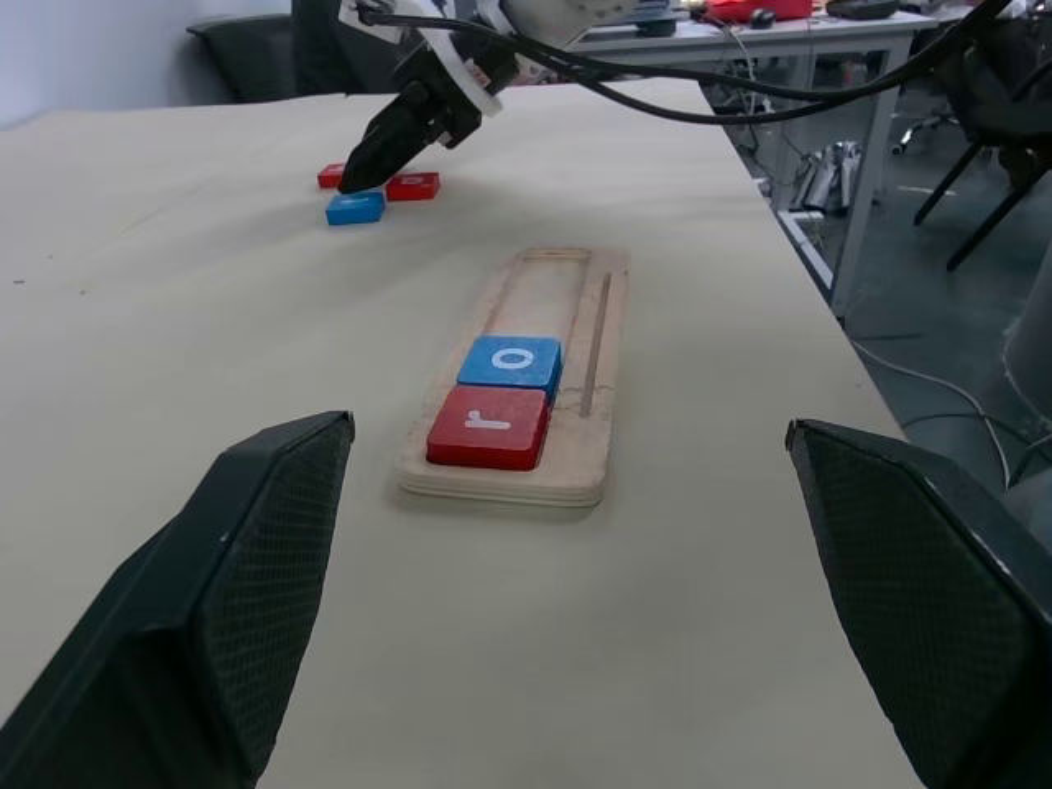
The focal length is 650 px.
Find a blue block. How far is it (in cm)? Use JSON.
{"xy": [520, 362], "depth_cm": 21.0}
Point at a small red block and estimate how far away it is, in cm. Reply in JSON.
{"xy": [487, 426], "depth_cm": 18.5}
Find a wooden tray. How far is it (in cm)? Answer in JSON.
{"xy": [564, 295], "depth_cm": 26.7}
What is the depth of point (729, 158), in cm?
42.2
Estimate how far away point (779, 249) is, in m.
0.303
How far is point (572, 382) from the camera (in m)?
0.207
